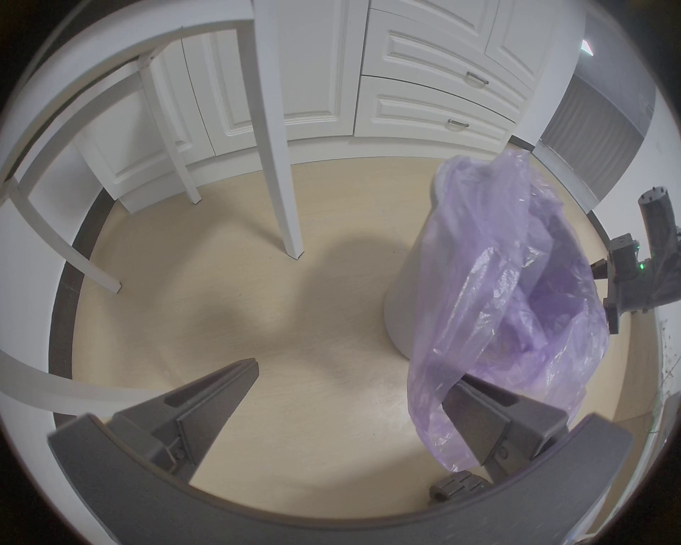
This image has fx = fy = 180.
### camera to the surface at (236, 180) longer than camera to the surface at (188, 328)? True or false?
true

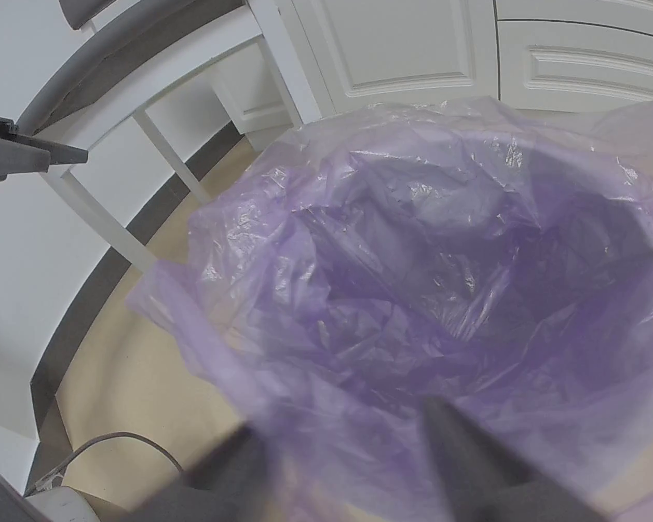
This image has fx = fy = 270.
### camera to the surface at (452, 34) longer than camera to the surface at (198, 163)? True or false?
false

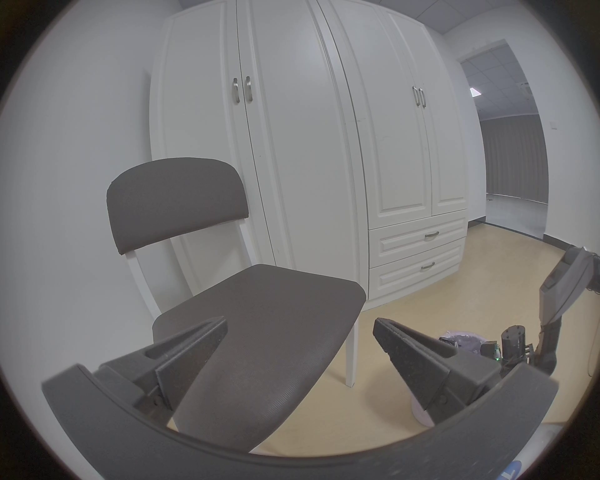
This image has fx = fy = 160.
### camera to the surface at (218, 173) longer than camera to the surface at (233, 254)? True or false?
false

